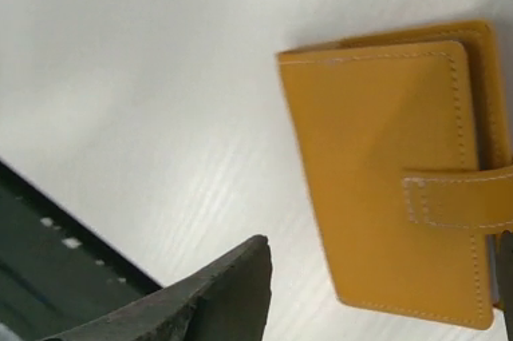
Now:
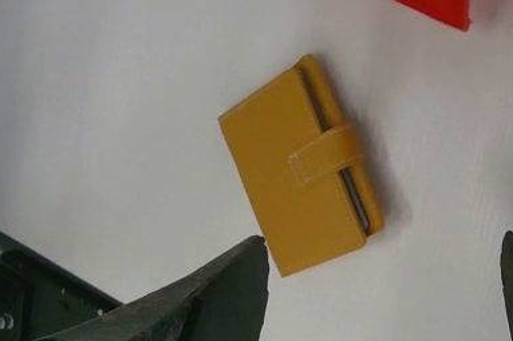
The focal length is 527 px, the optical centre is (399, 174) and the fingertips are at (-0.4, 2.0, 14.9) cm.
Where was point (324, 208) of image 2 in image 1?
[441, 264]
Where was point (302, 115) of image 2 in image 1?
[448, 127]
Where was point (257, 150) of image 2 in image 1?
[346, 138]
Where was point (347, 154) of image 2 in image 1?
[507, 215]
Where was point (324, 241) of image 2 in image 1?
[429, 299]
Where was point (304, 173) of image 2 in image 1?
[426, 210]
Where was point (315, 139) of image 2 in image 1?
[462, 175]
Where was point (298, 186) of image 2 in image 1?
[407, 220]
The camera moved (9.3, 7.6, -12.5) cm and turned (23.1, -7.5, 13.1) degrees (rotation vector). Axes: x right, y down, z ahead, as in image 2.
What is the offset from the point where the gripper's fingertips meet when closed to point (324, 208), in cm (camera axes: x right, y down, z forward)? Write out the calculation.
Same point in image 1: (441, 264)
Lens distortion: small
Corrected for the turn = (441, 264) rotated by (-23.1, 7.5, -13.1) degrees = (576, 493)
Shift in y = 493 - 208 = 285 px
Pixels from centre = 493 - 174 = 319 px
Depth = (focal length · move down - pixels from centre · move ahead) / shift = (527 · 7.6 - 319 · (-12.5)) / 285 = (4005.2 - (-3987.5)) / 285 = 7992.7 / 285 = 28.0 cm
Right of the camera = (x - centre x) · depth / focal length = (324 - 399) · 28.0 / 527 = -4.0 cm
Down from the camera = (y - centre y) · depth / focal length = (208 - 174) · 28.0 / 527 = 1.8 cm
From the fingertips = (right, down, depth) - fingertips = (-4.0, 1.8, 28.0) - (-0.4, 2.0, 14.9) = (-3.6, -0.2, 13.1) cm
Between the fingers? no
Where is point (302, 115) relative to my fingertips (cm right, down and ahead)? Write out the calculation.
Same point in image 1: (448, 127)
Lens distortion: small
Corrected for the turn = (448, 127) rotated by (-23.1, 7.5, -13.1) degrees = (536, 326)
Shift in x = 536 - 302 = 234 px
Pixels from centre = 536 - 399 = 137 px
Depth = (focal length · move right - pixels from centre · move ahead) / shift = (527 · 9.3 - 137 · (-12.5)) / 234 = (4901.1 - (-1712.5)) / 234 = 6613.6 / 234 = 28.3 cm
Right of the camera = (x - centre x) · depth / focal length = (302 - 399) · 28.3 / 527 = -5.2 cm
Down from the camera = (y - centre y) · depth / focal length = (115 - 174) · 28.3 / 527 = -3.2 cm
From the fingertips = (right, down, depth) - fingertips = (-5.2, -3.2, 28.3) - (-0.4, 2.0, 14.9) = (-4.8, -5.2, 13.4) cm
Between the fingers? no
